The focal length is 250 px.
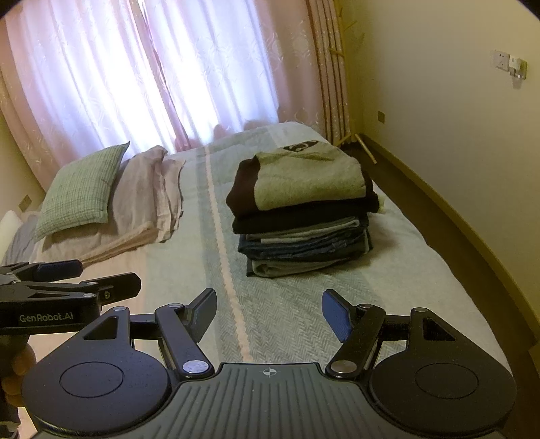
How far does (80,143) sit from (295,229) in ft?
6.26

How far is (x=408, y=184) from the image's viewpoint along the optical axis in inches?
65.53

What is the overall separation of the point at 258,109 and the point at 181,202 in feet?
3.60

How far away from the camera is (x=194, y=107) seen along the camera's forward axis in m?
1.55

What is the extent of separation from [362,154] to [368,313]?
84.28 inches

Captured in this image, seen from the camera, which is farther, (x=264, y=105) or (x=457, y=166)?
(x=264, y=105)

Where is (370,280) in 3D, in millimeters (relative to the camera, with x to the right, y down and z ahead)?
(227, 108, 548)

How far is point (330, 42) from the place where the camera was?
4.548 ft

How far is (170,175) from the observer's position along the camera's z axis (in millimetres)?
1023

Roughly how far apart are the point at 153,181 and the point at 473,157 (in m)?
1.58

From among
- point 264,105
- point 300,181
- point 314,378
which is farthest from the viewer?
point 264,105

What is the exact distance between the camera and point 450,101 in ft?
3.23

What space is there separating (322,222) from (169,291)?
0.46 metres

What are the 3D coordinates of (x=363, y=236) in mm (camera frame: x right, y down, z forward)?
(202, 5, 538)

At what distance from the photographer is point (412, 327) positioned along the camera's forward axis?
2.87 inches

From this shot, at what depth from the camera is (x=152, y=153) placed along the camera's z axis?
970 mm

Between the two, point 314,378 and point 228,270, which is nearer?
point 314,378

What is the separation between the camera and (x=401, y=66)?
119.7cm

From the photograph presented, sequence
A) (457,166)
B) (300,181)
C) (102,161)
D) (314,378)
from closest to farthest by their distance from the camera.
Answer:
(314,378) < (300,181) < (102,161) < (457,166)

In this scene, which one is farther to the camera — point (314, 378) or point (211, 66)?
point (211, 66)

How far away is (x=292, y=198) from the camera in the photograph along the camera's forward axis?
1.603 feet

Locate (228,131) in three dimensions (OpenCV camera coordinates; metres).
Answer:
(-0.334, -0.766, 1.747)

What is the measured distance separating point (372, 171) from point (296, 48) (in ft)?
3.61
